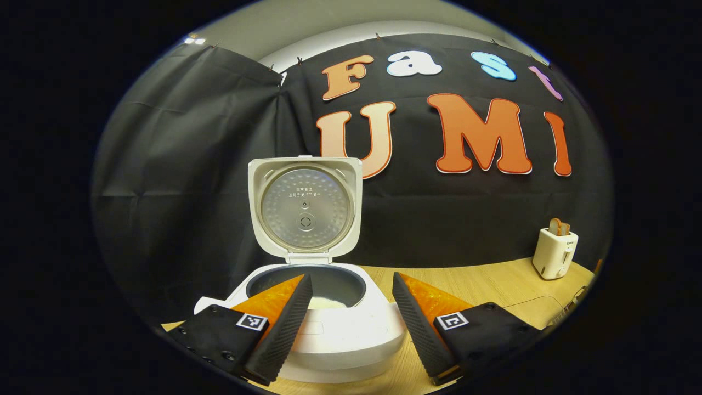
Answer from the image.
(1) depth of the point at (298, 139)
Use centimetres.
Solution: 84.8 centimeters
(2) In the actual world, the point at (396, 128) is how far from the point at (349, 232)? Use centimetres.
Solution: 41.6 centimeters
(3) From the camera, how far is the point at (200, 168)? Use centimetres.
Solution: 48.9 centimeters
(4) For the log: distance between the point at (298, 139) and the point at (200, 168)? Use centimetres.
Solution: 52.5 centimeters
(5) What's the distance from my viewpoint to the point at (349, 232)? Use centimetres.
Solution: 39.6 centimeters
